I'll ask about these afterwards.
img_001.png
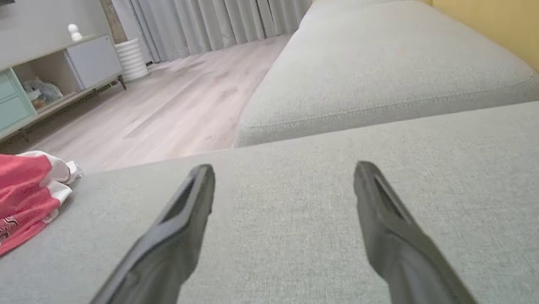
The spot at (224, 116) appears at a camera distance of 1.8 m.
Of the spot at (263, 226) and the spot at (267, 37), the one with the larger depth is the spot at (267, 37).
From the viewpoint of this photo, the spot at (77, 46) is 2.6 m away.
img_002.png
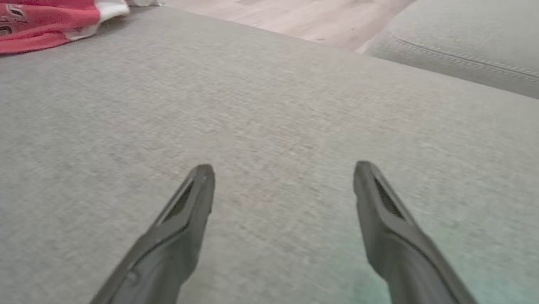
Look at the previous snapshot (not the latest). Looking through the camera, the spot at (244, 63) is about 2.8 m away.
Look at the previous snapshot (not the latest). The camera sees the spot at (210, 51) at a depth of 3.9 m.
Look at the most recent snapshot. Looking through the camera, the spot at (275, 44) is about 0.3 m away.
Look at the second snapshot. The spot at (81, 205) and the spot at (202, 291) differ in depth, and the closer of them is the spot at (202, 291).
